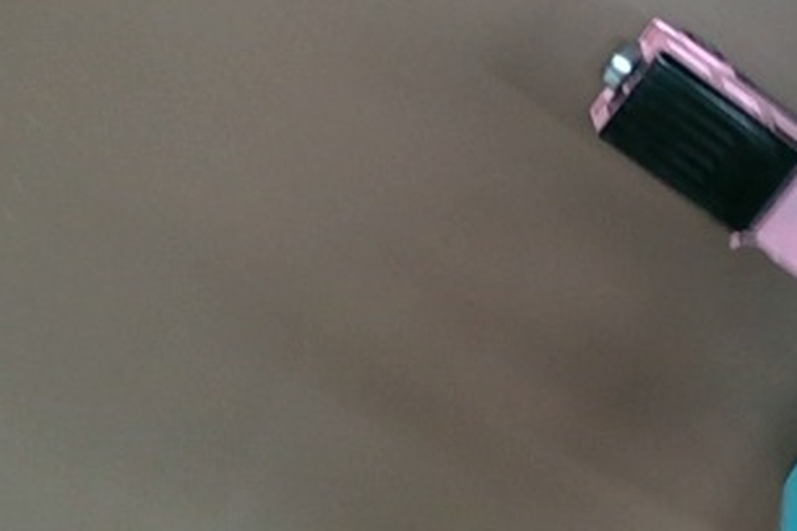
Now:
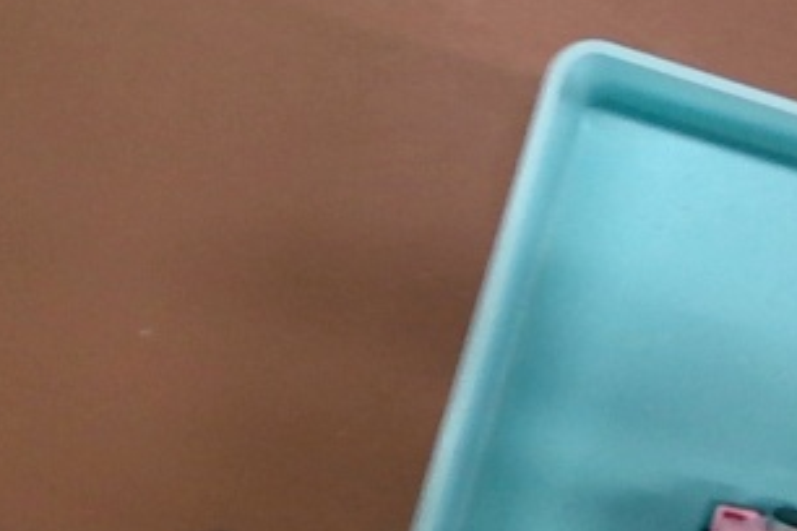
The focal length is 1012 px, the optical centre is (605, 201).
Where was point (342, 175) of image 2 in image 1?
out of view
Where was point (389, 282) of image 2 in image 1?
out of view
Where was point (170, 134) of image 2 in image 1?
out of view
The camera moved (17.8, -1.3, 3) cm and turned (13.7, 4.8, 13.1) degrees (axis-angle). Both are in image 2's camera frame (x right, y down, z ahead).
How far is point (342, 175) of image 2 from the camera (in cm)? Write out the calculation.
Same point in image 1: out of view, so can't triangulate
Depth ≈ 40.2 cm
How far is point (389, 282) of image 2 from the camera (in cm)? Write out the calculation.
Same point in image 1: out of view, so can't triangulate
Depth ≈ 40.4 cm
